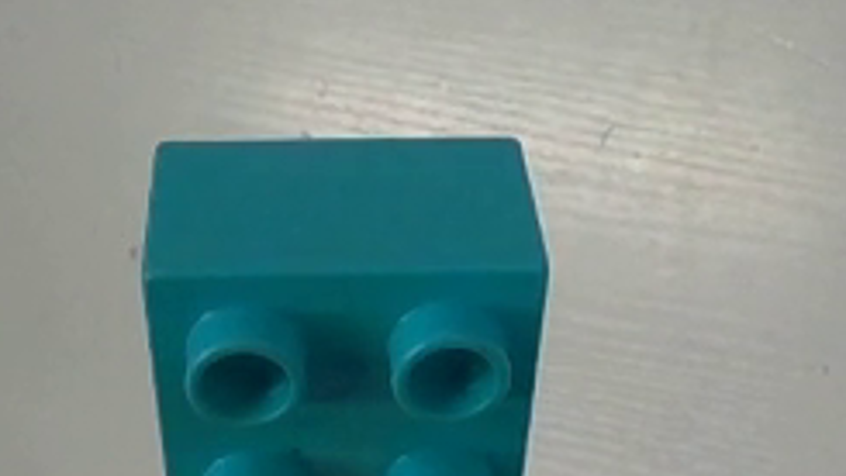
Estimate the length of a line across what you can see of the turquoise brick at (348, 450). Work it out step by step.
Actual size ~ 3.1 cm
Edge pixels: (167, 450), (523, 450)
Size in pixels = 523 - 167 = 356 px
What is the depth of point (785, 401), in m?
0.311
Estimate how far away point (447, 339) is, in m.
0.107
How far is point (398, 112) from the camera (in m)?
0.353
